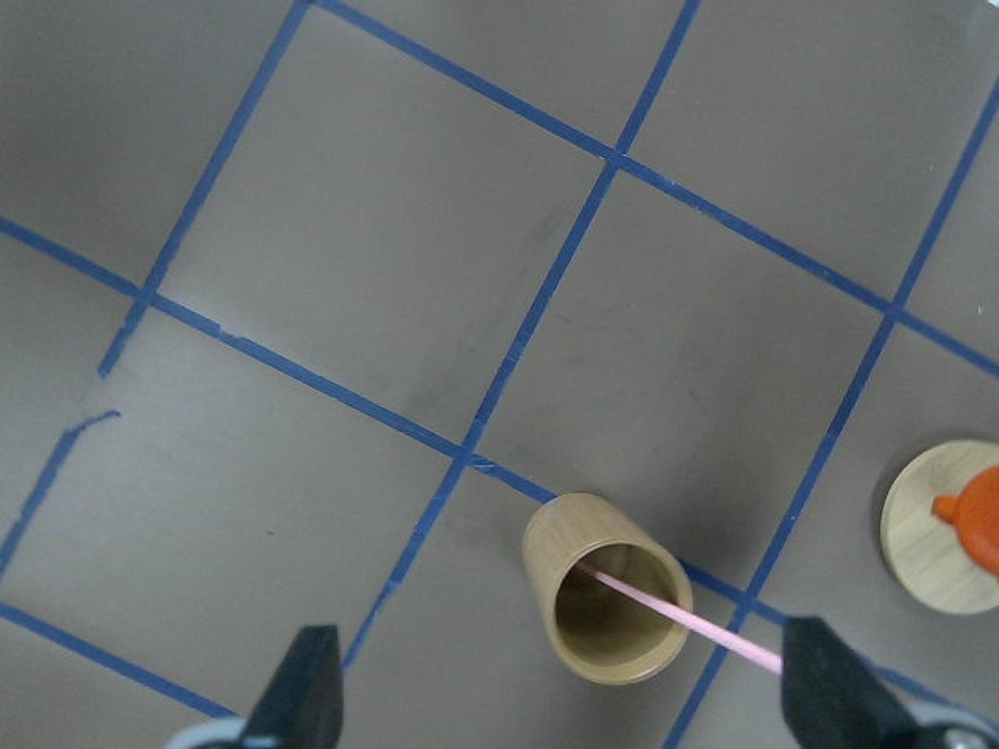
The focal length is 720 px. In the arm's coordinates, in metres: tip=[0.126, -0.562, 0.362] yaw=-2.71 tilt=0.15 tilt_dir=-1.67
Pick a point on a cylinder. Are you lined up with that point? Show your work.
Cylinder: at (604, 635)
Going straight down, the gripper lands at: (485, 472)
Gap right in the image ≈ 0.070 m
Gap up in the image ≈ -0.095 m
Image right, in the arm's axes = (cos(yaw), sin(yaw)) = (cos(-2.71), sin(-2.71)) = (-0.908, -0.418)
Image up, in the arm's axes = (-sin(yaw), cos(yaw)) = (0.418, -0.908)
Move = gap right · image right + gap up · image up = 0.070 · (-0.908, -0.418) + (-0.095) · (0.418, -0.908) = (-0.103, 0.057) m
Goal = tip + move = (0.126, -0.562) + (-0.103, 0.057) = (0.023, -0.505) m
Distance to move = √((-0.103)² + 0.057²) = 0.118 m
Lined up (within 0.02 m)? 0.118 ≥ 0.02, so no
